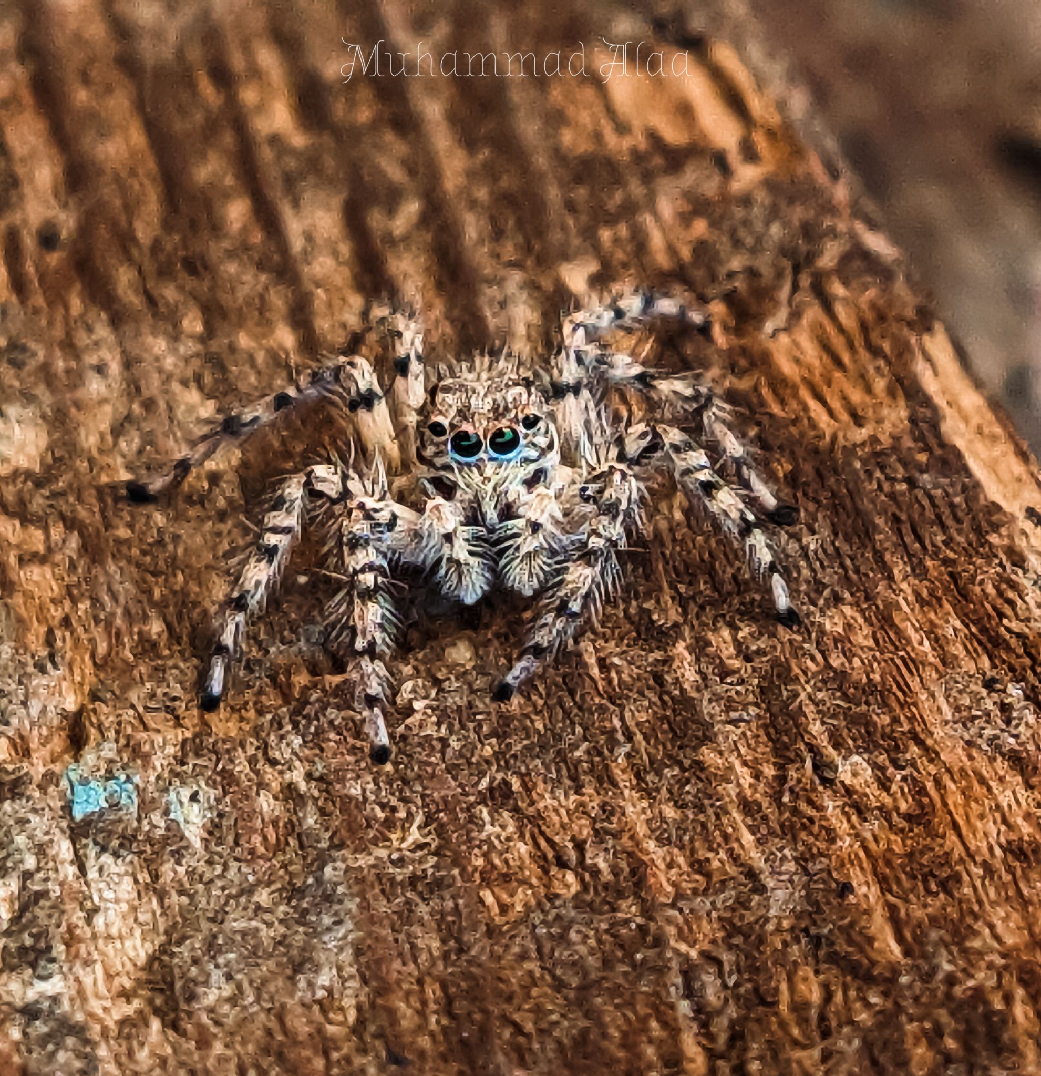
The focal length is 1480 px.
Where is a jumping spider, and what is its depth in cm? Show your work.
Pixel: (487, 485)
Endpoints: (132, 496), (729, 431)
Size in pixels = sqrt((729 - 132)^2 + (496 - 431)^2) = 601 px
Real size: about 1.2 cm
Distance from the camera = focal length * real size / size in pixels = 1480 * 1.2 / 601 = 3.0 cm
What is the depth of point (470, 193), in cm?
3.5
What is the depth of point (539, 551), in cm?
2.9
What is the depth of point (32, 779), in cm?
2.7
